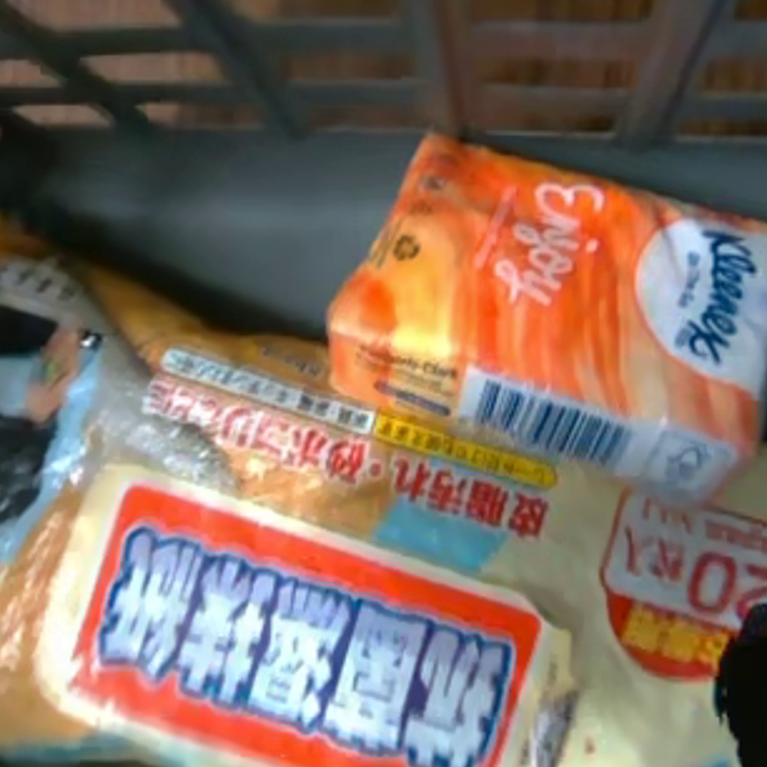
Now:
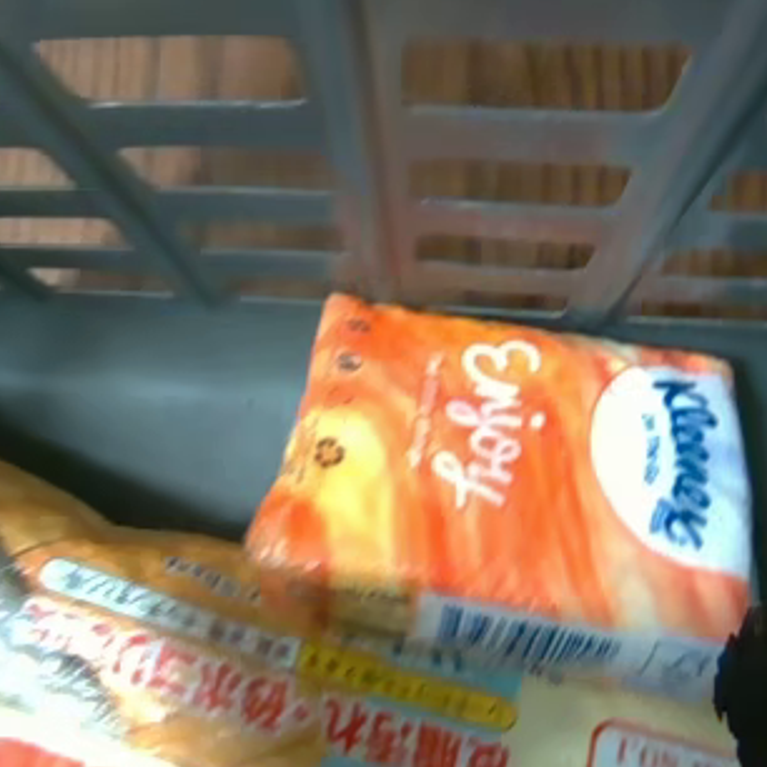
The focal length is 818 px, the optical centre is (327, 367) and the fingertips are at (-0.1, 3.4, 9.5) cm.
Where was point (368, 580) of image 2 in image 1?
[423, 351]
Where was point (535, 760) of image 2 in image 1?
[570, 512]
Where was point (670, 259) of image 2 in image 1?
[708, 74]
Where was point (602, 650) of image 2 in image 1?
[618, 434]
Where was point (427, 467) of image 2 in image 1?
[488, 268]
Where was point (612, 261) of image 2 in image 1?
[654, 78]
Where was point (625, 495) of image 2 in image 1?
[658, 312]
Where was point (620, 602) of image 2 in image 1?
[637, 394]
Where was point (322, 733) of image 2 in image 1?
[392, 485]
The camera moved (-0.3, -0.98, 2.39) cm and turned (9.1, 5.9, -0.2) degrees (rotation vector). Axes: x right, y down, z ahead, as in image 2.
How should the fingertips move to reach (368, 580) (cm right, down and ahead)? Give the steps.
Same point in image 1: (423, 351)
Lens distortion: small
Without the rotation = (423, 351) rotated by (-9.1, -5.9, 0.2) degrees = (338, 482)
Parallax in y = 482 − 580 = -98 px
Pixels from centre = 482 − 367 = 115 px
Depth = (focal length × move down − pixels from centre × move ahead) ÷ parallax = (818 × (-0.98) − 115 × 2.39) ÷ (-98) = (-801.64 − 274.85) ÷ (-98) = -1076.49 ÷ (-98) = 11.0 cm
Right of the camera = (x − centre x) × depth ÷ focal length = (368 − 327) × 11.0 ÷ 818 = 0.6 cm
Down from the camera = (y − centre y) × depth ÷ focal length = (580 − 367) × 11.0 ÷ 818 = 2.9 cm
Offset = (right, down, depth) − fingertips = (0.6, 2.9, 11.0) − (-0.1, 3.4, 9.5) = (0.7, -0.5, 1.5) cm
Between the fingers? no
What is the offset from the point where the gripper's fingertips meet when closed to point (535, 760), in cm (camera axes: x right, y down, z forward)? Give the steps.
Same point in image 1: (570, 512)
Lens distortion: small
Without the rotation = (570, 512) rotated by (-9.1, -5.9, 0.2) degrees = (488, 646)
Parallax in y = 646 − 760 = -114 px
Pixels from centre = 646 − 367 = 279 px
Depth = (focal length × move down − pixels from centre × move ahead) ÷ parallax = (818 × (-0.98) − 279 × 2.39) ÷ (-114) = (-801.64 − 666.81) ÷ (-114) = -1468.45 ÷ (-114) = 12.9 cm
Right of the camera = (x − centre x) × depth ÷ focal length = (535 − 327) × 12.9 ÷ 818 = 3.3 cm
Down from the camera = (y − centre y) × depth ÷ focal length = (760 − 367) × 12.9 ÷ 818 = 6.2 cm
Offset = (right, down, depth) − fingertips = (3.3, 6.2, 12.9) − (-0.1, 3.4, 9.5) = (3.4, 2.8, 3.4) cm
Between the fingers? no
